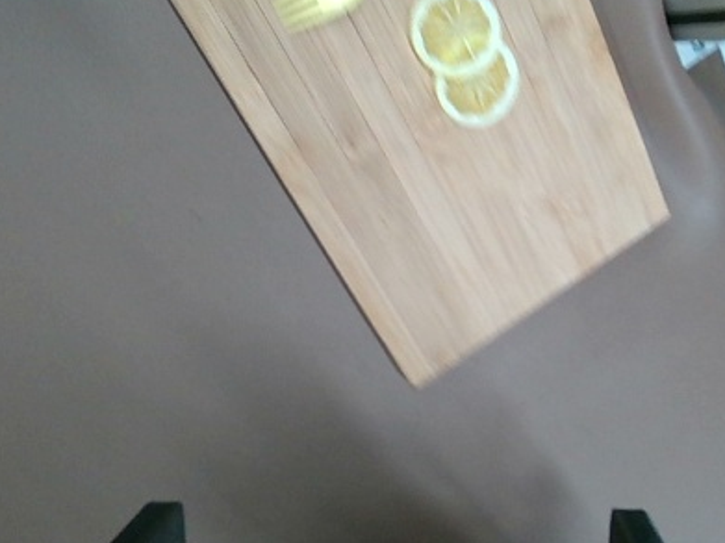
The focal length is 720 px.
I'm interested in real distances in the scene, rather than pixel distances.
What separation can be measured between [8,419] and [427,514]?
30.3 cm

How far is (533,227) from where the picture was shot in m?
0.513

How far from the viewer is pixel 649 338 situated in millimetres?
577

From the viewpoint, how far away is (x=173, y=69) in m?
0.435

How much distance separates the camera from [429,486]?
558mm

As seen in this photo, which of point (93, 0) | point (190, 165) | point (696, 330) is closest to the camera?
point (93, 0)

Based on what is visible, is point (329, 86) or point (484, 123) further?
point (484, 123)

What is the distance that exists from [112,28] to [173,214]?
11.0 centimetres

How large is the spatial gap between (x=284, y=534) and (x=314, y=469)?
5.5cm

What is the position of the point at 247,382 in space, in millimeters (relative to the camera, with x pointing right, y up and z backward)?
(-76, -75, -497)

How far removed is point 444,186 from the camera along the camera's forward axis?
19.12 inches

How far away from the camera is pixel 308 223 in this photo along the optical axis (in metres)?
0.474

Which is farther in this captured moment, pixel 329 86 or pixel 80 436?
pixel 80 436

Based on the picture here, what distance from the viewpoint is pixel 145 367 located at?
47.6 centimetres

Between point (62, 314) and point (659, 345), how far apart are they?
1.476ft

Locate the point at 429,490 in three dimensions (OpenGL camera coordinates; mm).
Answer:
(53, -171, -559)

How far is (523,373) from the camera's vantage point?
21.77 inches

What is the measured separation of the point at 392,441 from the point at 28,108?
323 millimetres

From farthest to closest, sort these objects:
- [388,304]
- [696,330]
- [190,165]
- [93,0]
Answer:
1. [696,330]
2. [388,304]
3. [190,165]
4. [93,0]

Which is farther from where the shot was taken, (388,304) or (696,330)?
(696,330)

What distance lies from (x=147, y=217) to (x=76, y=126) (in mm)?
64

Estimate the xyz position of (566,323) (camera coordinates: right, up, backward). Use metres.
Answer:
(0.161, -0.041, -0.551)

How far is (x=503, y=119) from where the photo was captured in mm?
482
